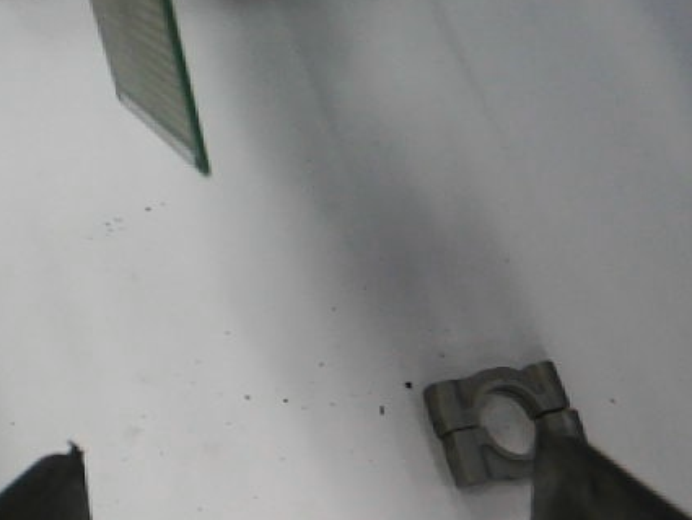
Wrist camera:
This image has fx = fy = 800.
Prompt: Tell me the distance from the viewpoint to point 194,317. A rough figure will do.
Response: approx. 298 mm

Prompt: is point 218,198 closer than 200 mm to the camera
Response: no

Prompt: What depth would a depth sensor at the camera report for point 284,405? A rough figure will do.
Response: approx. 292 mm

